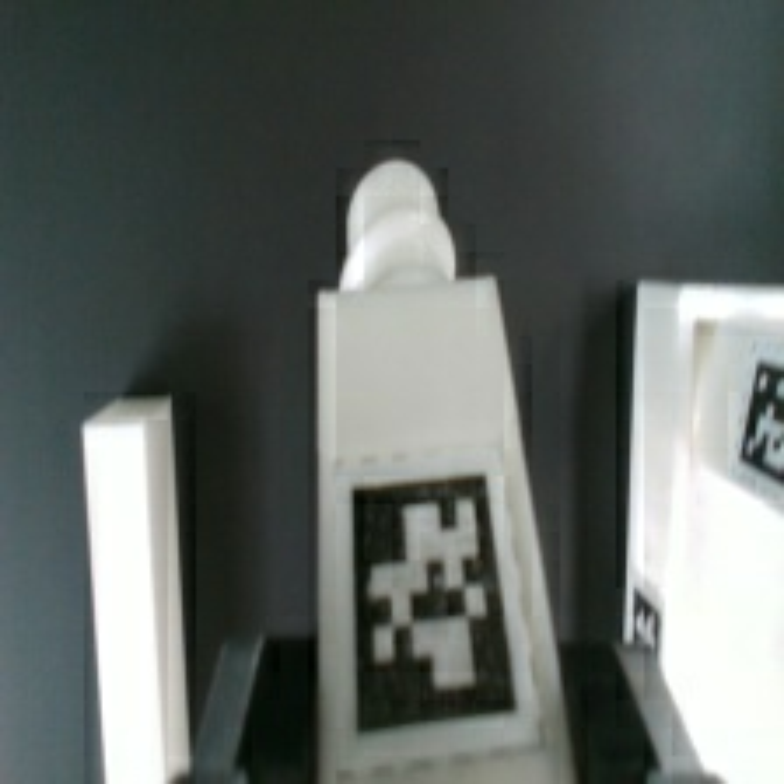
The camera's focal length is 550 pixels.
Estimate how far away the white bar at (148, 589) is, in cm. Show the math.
True span: about 3.1 cm
Edges: (94, 593), (181, 588)
Span in the image = sqrt((181 - 94)^2 + (593 - 588)^2) = 87 px
Distance = focal length * true span / span in the image = 550 * 3.1 / 87 = 19.6 cm
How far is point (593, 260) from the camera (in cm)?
23.1
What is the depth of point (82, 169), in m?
0.21
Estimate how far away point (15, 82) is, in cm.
20.7
